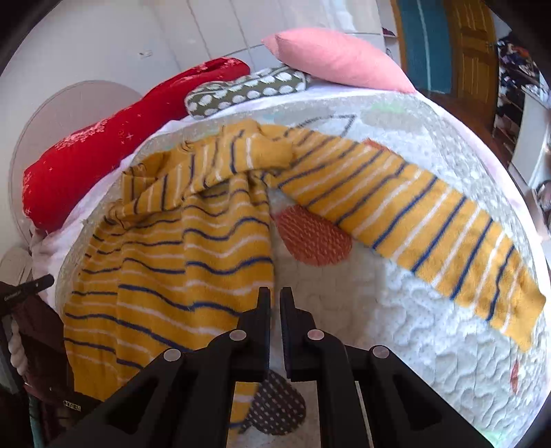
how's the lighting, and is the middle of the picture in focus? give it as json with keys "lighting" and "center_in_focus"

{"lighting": "bright", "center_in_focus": true}

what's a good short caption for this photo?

striped clothing laid out near pillows

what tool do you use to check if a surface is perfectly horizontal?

a spirit level

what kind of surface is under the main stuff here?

a bed with a patterned cover

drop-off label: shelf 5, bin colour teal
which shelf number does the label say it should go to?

5

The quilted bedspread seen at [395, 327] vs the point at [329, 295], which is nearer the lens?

In this photo, of the quilted bedspread seen at [395, 327] and the point at [329, 295], the one closer to the camera is the quilted bedspread seen at [395, 327].

